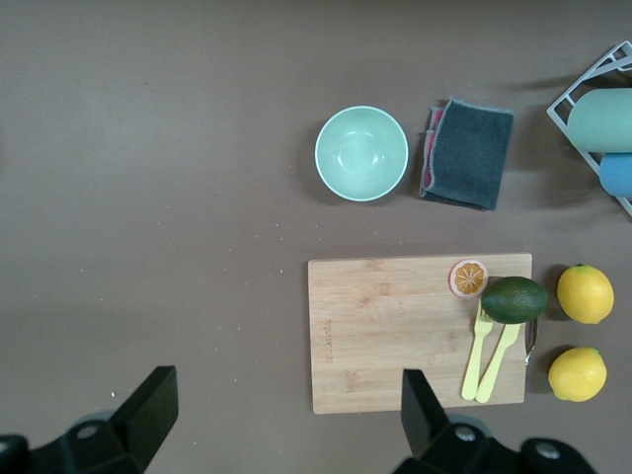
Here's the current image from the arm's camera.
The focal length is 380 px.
<question>Exercise: find the lateral displacement from the fingertips to the green bowl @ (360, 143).
A: 73 mm to the left B: 73 mm to the right</question>
<answer>B</answer>
<question>If the gripper were to line up with the cutting board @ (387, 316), would it shift left or right?
A: left B: right</question>
<answer>B</answer>
<question>Would moving the gripper 200 mm in its pointing direction leave it still before the cutting board?
A: Yes B: No</question>
<answer>A</answer>
